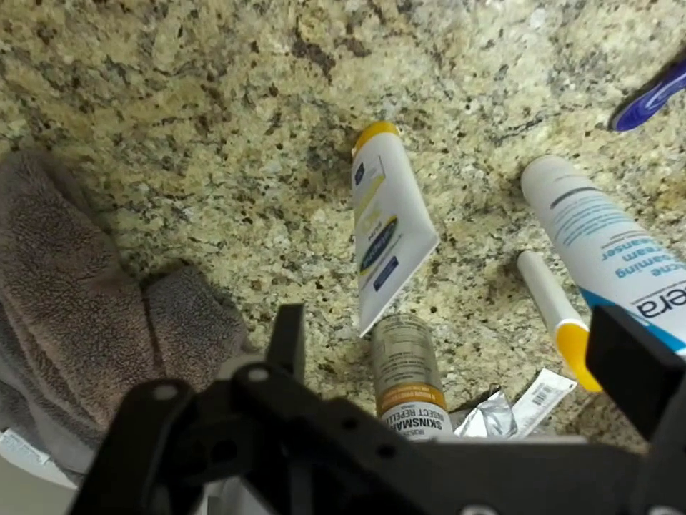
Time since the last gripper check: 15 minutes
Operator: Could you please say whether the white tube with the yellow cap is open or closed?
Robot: The tube is closed, with its yellow cap on.
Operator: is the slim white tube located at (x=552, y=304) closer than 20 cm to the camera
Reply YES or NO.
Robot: NO.
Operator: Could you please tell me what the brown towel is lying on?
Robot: The brown towel is lying on the speckled stone countertop.
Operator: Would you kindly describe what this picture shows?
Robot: It shows a speckled stone counter seen from above, with several toiletries, a brown towel and part of a purple item, and a black gripper in the foreground.
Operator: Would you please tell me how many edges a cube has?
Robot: A cube has 12 edges.
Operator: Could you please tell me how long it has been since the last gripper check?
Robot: It has been 15 minutes since the last gripper check.
